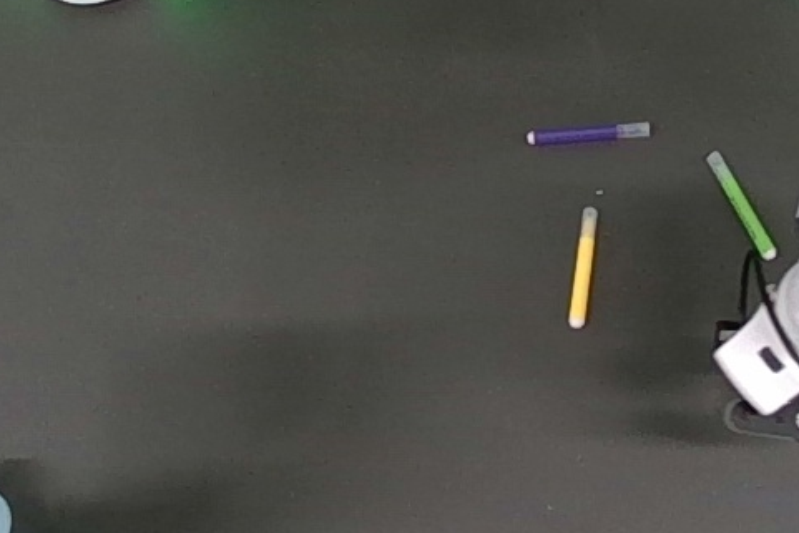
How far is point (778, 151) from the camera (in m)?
1.16
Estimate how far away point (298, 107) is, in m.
1.21
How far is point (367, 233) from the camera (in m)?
1.15
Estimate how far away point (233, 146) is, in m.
1.20
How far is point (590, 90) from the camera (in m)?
1.20
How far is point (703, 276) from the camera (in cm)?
112.0
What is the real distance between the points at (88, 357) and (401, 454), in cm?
34.0
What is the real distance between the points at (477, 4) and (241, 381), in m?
0.50
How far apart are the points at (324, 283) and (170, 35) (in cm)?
36.5
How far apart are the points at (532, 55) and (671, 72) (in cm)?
15.6
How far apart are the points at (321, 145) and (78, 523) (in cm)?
46.4
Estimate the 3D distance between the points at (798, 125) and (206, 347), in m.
0.67
